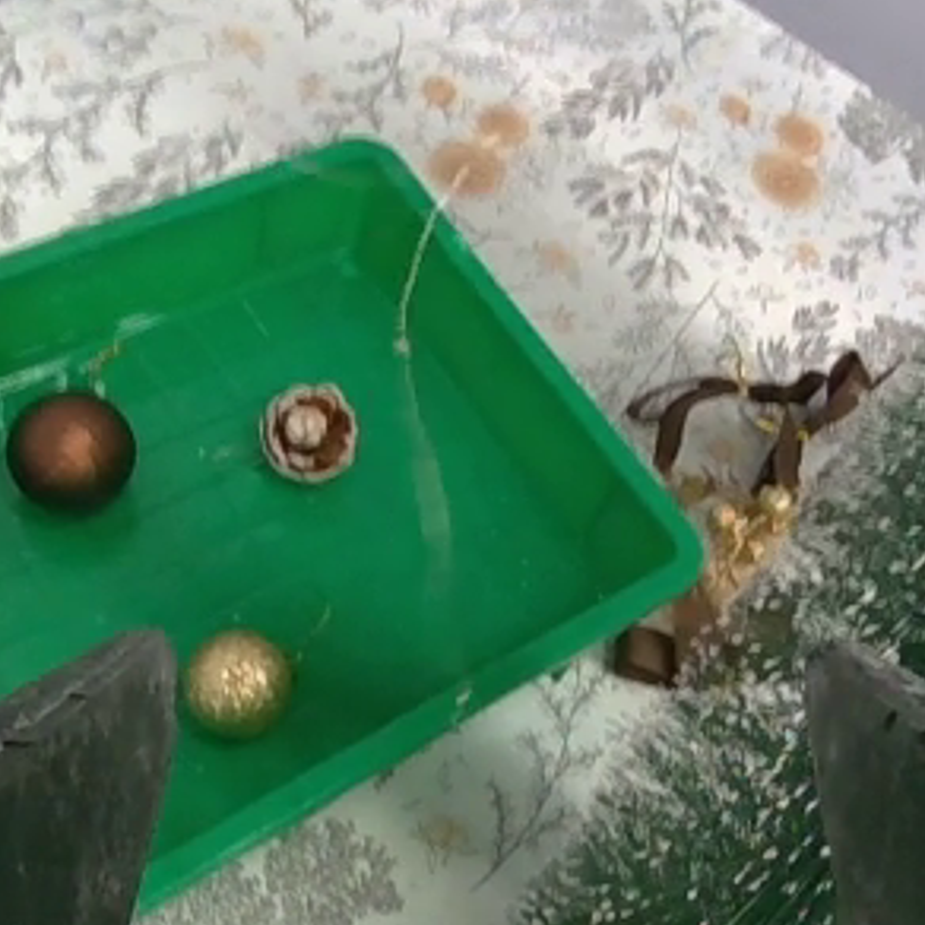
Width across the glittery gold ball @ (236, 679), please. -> about 3.7 centimetres
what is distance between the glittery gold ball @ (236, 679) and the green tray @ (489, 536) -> about 13.5 centimetres
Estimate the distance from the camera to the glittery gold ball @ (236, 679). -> about 43.4 centimetres
